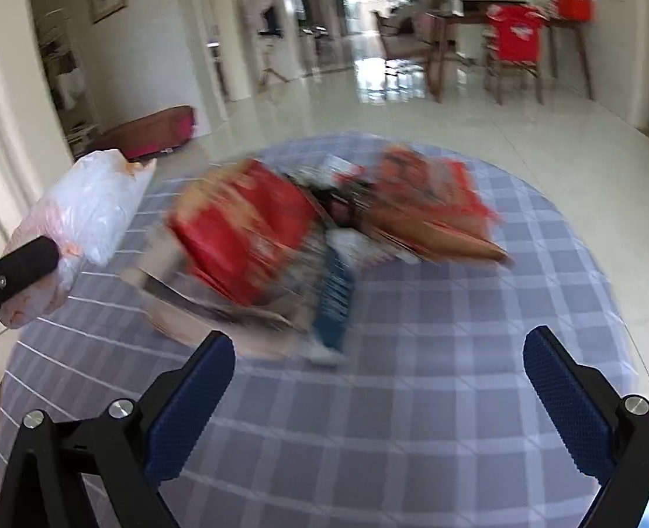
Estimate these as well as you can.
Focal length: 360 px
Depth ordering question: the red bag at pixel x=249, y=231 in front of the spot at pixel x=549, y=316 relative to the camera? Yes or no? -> no
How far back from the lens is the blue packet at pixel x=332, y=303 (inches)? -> 8.8 in
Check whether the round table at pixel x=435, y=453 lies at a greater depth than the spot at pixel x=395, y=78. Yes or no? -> no
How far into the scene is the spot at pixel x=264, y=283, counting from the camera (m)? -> 0.232 m
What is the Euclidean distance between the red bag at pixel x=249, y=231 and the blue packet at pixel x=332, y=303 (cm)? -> 7.1 cm
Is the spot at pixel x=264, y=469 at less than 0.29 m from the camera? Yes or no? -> yes
